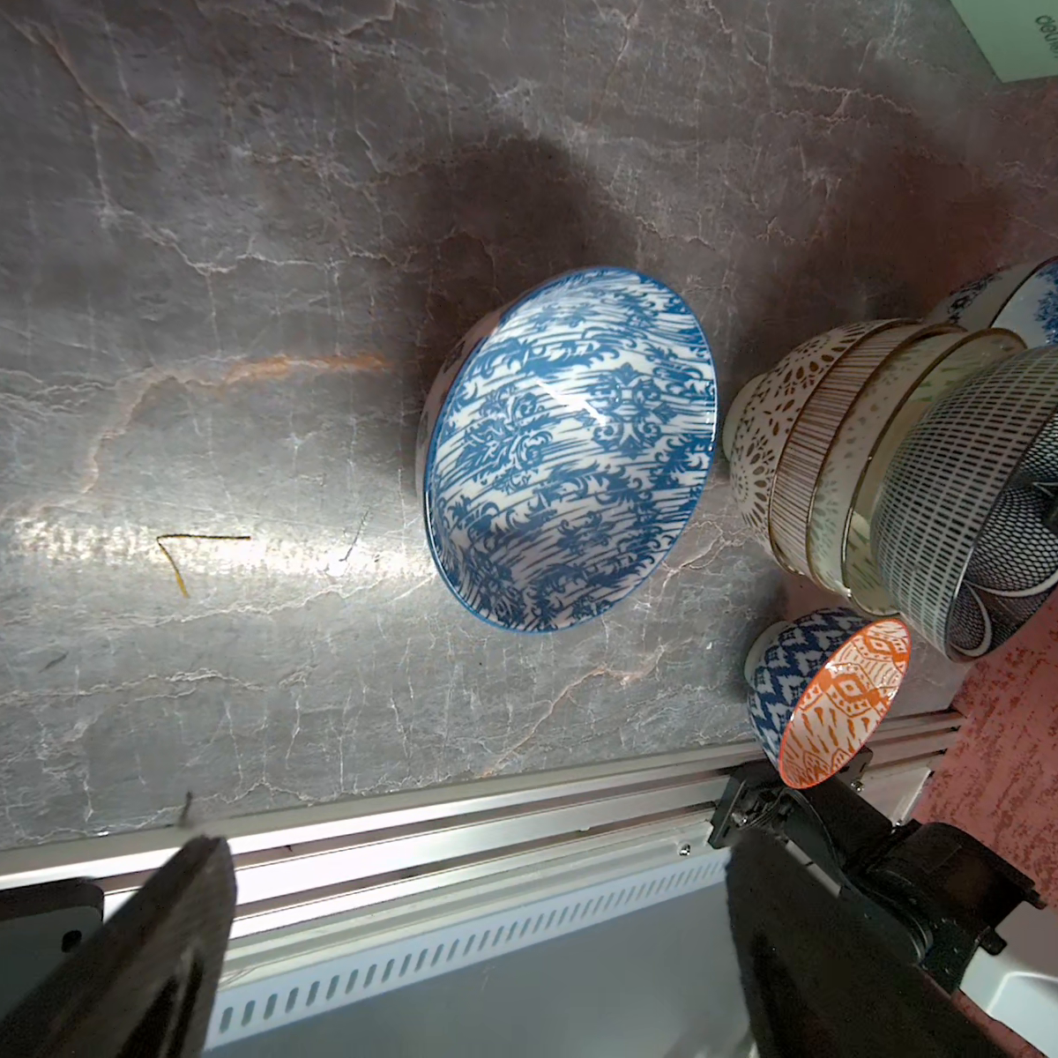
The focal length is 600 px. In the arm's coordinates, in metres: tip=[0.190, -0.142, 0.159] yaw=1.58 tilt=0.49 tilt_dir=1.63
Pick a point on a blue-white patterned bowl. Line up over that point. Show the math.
Blue-white patterned bowl: at (563, 457)
Where the gripper would land: (283, 508)
Error right in the image ≈ 0.113 m
Error up in the image ≈ 0.003 m
Image right, in the arm's axes = (cos(yaw), sin(yaw)) = (cos(1.58), sin(1.58)) = (-0.009, 1.000)
Image up, in the arm's axes = (-sin(yaw), cos(yaw)) = (-1.000, -0.009)
Move = error right × image right + error up × image up = 0.113 × (-0.009, 1.000) + 0.003 × (-1.000, -0.009) = (-0.004, 0.113) m
Goal = tip + move = (0.190, -0.142) + (-0.004, 0.113) = (0.186, -0.029) m
Distance to move = √((-0.004)² + 0.113²) = 0.113 m
Lined up before the move (within 0.02 m)? 0.113 ≥ 0.02, so no
